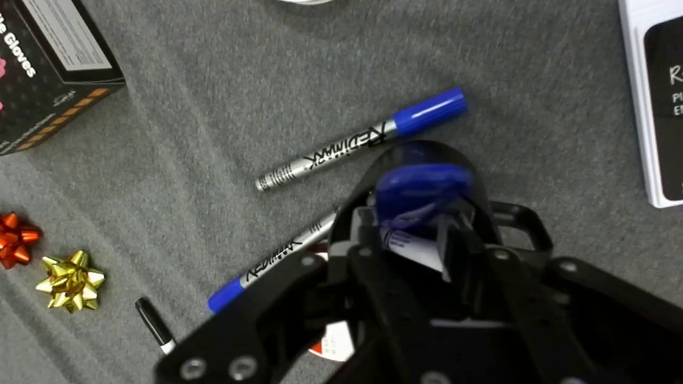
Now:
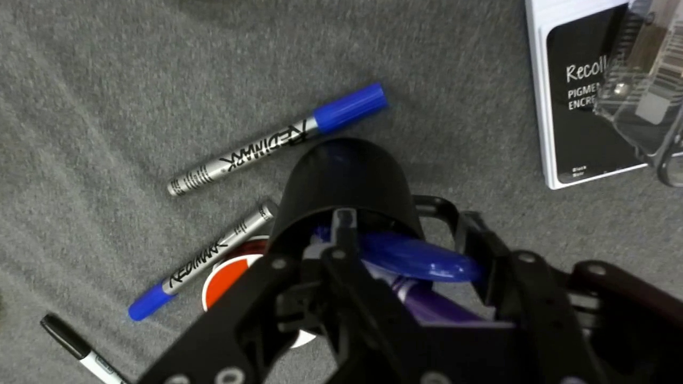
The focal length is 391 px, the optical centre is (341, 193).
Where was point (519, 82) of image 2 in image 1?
[614, 88]
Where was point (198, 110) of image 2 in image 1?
[289, 113]
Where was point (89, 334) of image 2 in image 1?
[172, 322]
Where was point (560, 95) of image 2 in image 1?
[663, 100]
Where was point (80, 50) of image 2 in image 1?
[202, 60]
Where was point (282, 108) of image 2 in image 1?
[364, 112]
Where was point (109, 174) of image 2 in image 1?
[209, 169]
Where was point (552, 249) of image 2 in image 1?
[661, 286]
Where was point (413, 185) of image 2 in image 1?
[492, 196]
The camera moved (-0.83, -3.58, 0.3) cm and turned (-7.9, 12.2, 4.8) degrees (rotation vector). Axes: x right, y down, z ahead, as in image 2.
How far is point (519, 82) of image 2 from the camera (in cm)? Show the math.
Same point in image 1: (614, 88)
Lens distortion: small
With the camera's turn undone = (614, 88) rotated by (7.9, -12.2, -4.8) degrees = (504, 25)
Shift in y = 25 − 82 = -57 px
Pixels from centre = 25 − 193 = -168 px
Depth = (focal length × move down − pixels from centre × move ahead) ÷ shift = (391 × (-3.58) − (-168) × 0.3) ÷ (-57) = (-1399.78 − (-50.4)) ÷ (-57) = -1349.38 ÷ (-57) = 23.7 cm
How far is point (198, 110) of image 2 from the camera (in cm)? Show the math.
Same point in image 1: (289, 113)
Lens distortion: small
With the camera's turn undone = (289, 113) rotated by (7.9, -12.2, -4.8) degrees = (187, 57)
Shift in y = 57 − 110 = -53 px
Pixels from centre = 57 − 193 = -136 px
Depth = (focal length × move down − pixels from centre × move ahead) ÷ shift = (391 × (-3.58) − (-136) × 0.3) ÷ (-53) = (-1399.78 − (-40.8)) ÷ (-53) = -1358.98 ÷ (-53) = 25.6 cm
